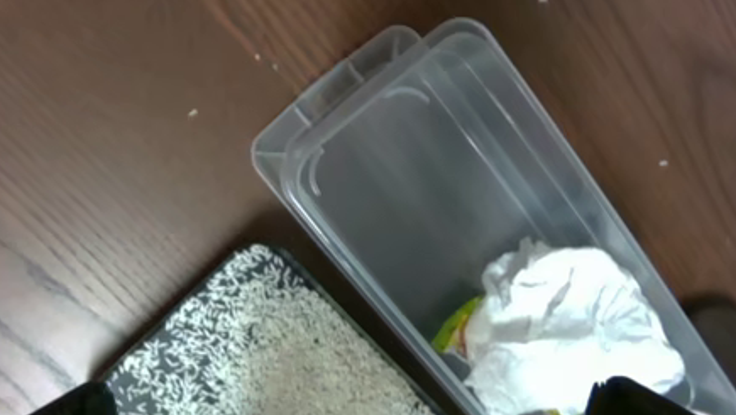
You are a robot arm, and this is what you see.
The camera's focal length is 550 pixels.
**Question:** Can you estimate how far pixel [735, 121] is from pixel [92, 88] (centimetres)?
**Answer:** 48.4 cm

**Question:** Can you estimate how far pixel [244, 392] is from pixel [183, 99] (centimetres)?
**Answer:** 20.0 cm

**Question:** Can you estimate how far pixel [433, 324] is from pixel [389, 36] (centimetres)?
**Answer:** 20.6 cm

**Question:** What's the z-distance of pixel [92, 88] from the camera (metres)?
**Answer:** 0.334 m

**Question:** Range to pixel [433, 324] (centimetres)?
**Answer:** 40.4 cm

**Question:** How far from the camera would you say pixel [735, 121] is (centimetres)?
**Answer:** 45.3 cm

